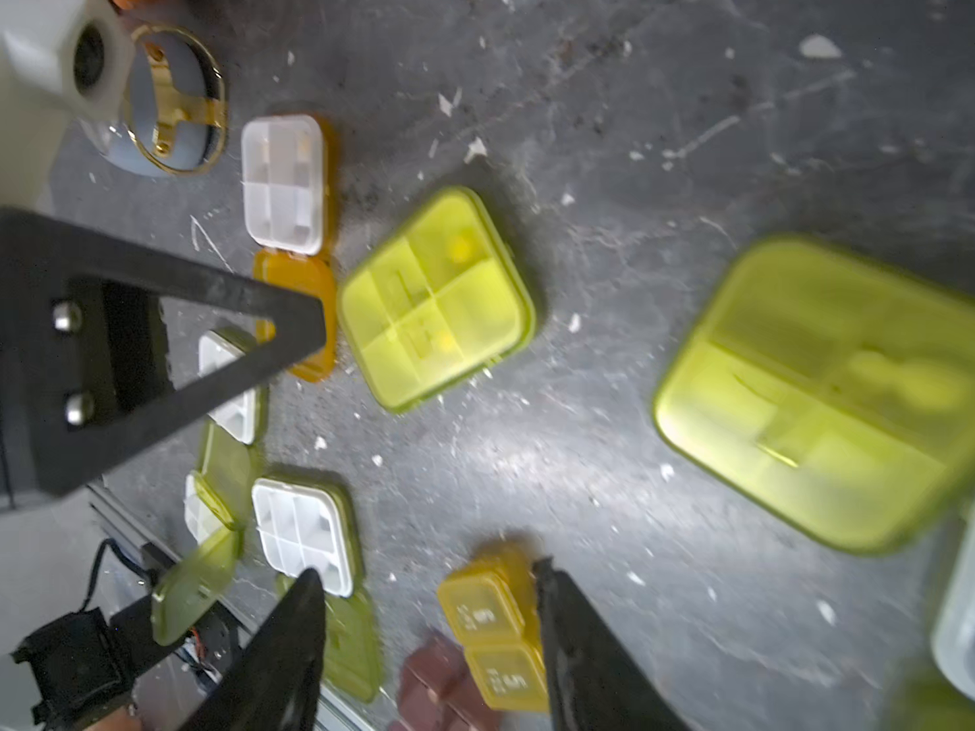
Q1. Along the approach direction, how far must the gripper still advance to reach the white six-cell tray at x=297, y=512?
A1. 150 mm

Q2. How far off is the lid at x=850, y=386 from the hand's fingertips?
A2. 121 mm

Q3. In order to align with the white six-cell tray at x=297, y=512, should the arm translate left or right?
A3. left

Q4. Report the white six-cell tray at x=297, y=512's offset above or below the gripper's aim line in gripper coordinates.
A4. down: 139 mm

